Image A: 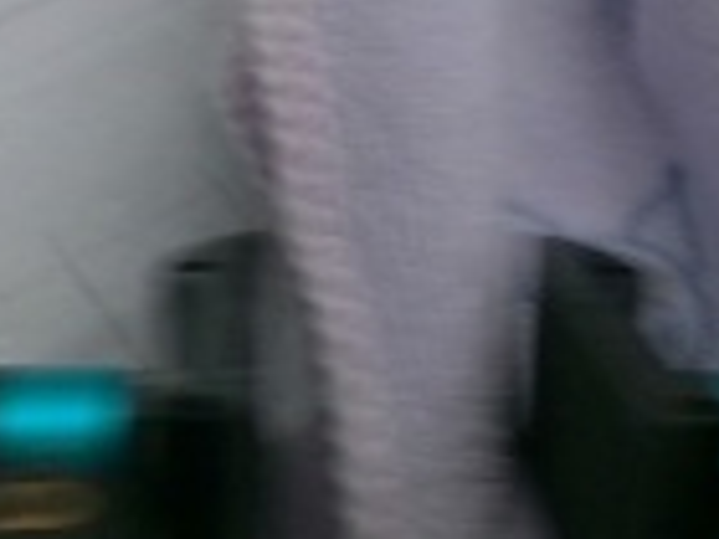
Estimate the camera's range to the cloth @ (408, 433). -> Roughly 9.1 cm
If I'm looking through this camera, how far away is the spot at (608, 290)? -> Roughly 9.2 cm
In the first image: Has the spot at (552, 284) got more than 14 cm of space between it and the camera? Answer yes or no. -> No
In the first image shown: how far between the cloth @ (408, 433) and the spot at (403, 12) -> Roughly 3.8 cm
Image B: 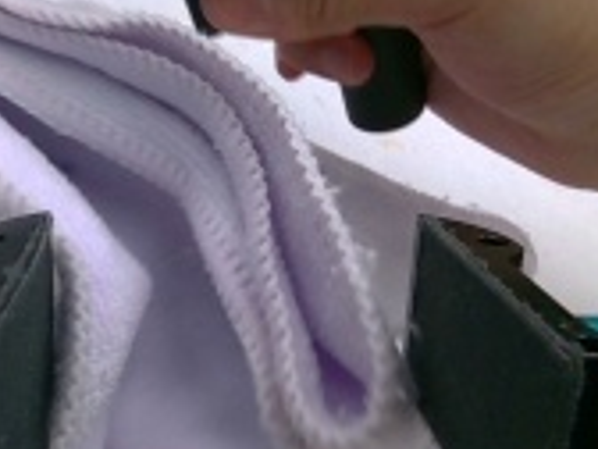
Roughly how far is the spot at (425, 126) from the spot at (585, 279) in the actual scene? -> Roughly 8.7 cm
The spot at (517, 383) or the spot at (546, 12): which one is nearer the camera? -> The spot at (517, 383)
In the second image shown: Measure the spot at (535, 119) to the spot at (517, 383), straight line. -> Roughly 12.9 cm
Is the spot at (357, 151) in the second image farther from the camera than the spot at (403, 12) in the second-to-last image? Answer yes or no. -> Yes
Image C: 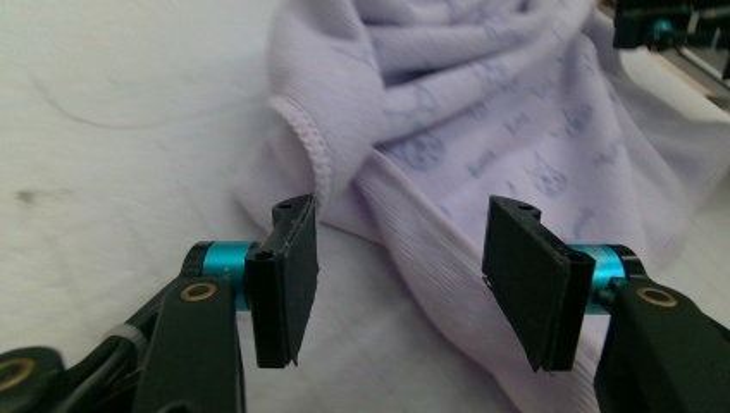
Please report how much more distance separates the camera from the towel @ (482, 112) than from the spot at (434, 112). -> Roughly 2.8 cm
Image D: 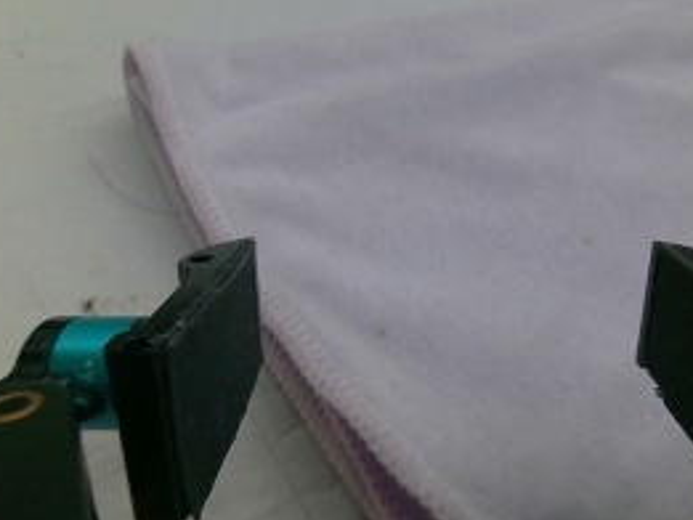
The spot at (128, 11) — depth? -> Roughly 23.2 cm
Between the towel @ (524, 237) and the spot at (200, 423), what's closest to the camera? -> The spot at (200, 423)
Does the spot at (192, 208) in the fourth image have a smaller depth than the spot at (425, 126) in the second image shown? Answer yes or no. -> Yes
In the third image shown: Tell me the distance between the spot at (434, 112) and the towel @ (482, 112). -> Roughly 4.2 cm
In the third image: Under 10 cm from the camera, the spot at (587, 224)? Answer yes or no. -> No
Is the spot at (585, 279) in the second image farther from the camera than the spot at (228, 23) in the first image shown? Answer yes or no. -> Yes
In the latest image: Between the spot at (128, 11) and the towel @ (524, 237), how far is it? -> Roughly 17.6 cm
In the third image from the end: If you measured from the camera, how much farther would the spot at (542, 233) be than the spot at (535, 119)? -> Roughly 11.3 cm
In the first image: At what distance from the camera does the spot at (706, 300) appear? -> Roughly 11.9 cm
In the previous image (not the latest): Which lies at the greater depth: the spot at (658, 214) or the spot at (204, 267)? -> The spot at (658, 214)
